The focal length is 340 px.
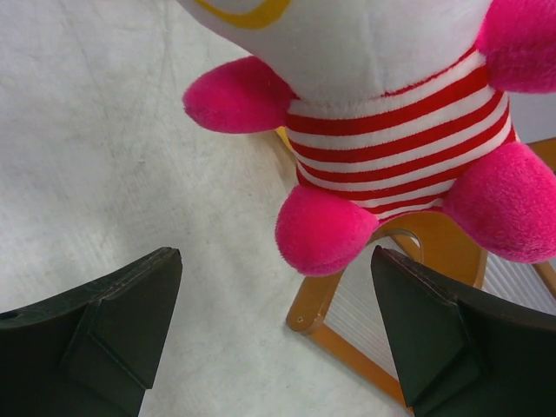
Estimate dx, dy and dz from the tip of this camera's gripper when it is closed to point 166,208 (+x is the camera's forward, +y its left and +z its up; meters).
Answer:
(0.139, 0.090, 0.018)

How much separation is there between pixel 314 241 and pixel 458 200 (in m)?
0.056

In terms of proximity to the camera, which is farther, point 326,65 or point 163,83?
point 163,83

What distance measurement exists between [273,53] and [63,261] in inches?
8.88

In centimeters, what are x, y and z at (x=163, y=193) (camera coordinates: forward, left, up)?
(28.8, 9.5, 1.2)

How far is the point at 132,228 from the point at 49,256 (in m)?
0.058

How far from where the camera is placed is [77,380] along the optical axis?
0.251ft

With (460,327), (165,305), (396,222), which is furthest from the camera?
(396,222)

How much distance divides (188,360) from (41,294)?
122mm

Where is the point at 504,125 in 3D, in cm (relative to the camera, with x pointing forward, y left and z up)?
(11.7, -7.9, 2.8)

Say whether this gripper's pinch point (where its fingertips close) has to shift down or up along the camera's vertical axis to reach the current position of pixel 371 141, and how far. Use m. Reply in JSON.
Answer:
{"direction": "up", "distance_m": 0.040}

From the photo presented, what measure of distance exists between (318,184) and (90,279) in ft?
0.654

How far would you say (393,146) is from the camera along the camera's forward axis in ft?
0.365

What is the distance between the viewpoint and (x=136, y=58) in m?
0.290

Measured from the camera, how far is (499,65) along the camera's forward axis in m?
0.096

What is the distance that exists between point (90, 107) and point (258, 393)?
0.286 m

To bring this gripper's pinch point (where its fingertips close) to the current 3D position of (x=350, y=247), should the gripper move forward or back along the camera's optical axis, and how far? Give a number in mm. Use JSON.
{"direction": "back", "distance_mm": 18}

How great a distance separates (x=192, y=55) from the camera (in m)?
0.322

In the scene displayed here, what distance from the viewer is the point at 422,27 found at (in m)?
0.081

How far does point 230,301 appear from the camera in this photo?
31.1cm

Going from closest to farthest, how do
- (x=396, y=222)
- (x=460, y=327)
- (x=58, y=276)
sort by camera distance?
(x=460, y=327) < (x=58, y=276) < (x=396, y=222)

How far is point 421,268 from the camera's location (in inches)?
4.37

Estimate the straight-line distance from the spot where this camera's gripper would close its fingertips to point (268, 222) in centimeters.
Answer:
19.7

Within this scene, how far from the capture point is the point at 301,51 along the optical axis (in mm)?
87

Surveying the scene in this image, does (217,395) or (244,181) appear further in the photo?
(244,181)

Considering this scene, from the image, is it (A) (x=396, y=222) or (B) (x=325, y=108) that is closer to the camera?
(B) (x=325, y=108)

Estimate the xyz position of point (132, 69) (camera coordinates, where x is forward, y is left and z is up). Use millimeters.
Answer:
(286, 121, 116)
